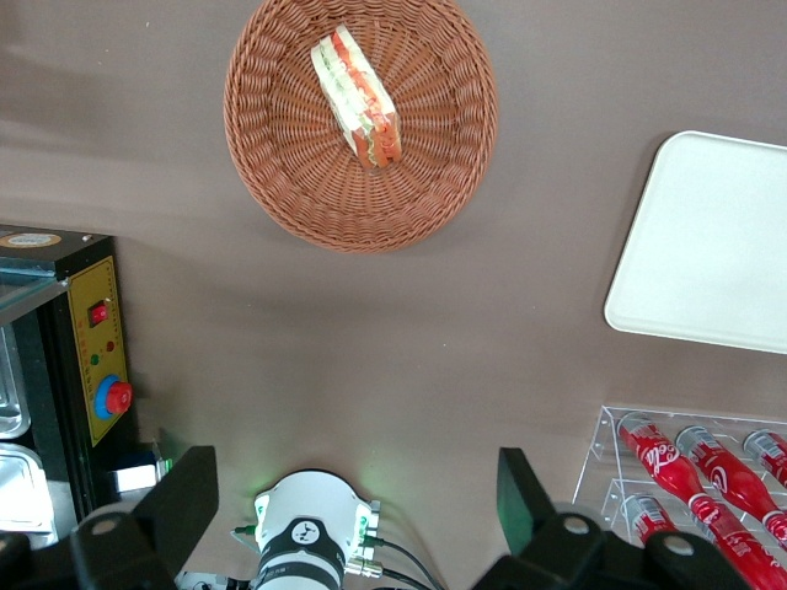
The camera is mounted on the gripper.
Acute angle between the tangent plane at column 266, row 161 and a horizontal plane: 58°
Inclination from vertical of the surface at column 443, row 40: 32°
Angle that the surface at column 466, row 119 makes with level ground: 54°
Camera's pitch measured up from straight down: 21°
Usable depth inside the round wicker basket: 4.3 centimetres
